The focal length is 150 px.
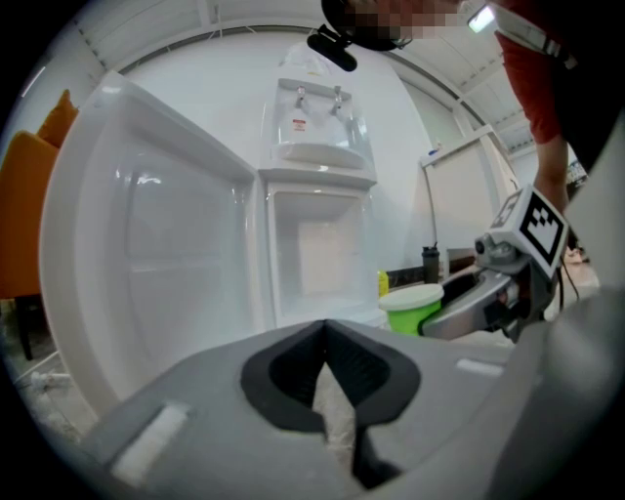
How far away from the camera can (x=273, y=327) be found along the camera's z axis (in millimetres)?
275

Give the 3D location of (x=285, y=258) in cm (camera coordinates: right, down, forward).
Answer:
(-9.9, 3.4, 46.4)

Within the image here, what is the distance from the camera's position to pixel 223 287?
0.676 feet

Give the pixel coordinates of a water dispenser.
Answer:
(317,118)

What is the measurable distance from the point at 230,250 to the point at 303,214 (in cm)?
28.7

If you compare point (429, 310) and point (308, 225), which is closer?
point (429, 310)

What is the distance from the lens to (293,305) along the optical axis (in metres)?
0.382

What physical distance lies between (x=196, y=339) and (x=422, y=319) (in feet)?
0.866

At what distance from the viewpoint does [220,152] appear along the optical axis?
0.582 ft

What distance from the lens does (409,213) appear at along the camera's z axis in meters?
0.779

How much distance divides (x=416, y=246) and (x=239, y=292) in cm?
90.9

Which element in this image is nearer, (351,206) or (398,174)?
(351,206)

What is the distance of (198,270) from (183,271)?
2.4 centimetres

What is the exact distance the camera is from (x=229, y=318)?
205 millimetres

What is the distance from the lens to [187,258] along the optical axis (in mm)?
156

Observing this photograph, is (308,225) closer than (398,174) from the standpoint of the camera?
Yes

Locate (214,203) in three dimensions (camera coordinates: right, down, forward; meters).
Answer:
(-0.163, -0.071, 0.203)

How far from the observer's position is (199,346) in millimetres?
145
